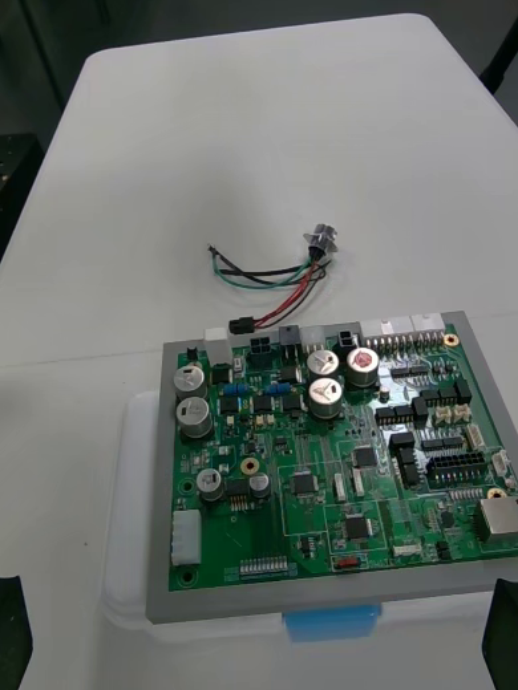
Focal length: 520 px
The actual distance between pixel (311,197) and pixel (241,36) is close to 63.5 cm.
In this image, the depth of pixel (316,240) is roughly 57.3 cm.
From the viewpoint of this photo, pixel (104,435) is 45.6 cm away.
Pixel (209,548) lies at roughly 24.8 cm from the camera.
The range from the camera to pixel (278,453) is 27.8 cm.
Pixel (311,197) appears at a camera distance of 67.2 cm.
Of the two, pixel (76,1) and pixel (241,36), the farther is pixel (76,1).
